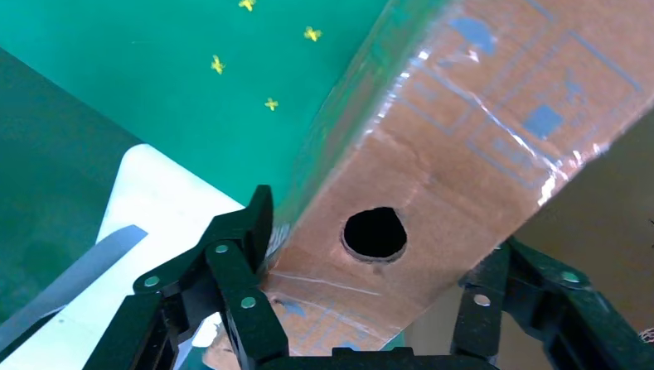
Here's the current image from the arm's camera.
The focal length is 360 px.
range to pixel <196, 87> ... 345 millimeters
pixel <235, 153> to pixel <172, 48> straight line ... 113 millimeters
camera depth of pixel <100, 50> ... 351 millimeters
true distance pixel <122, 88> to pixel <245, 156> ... 142 millimeters
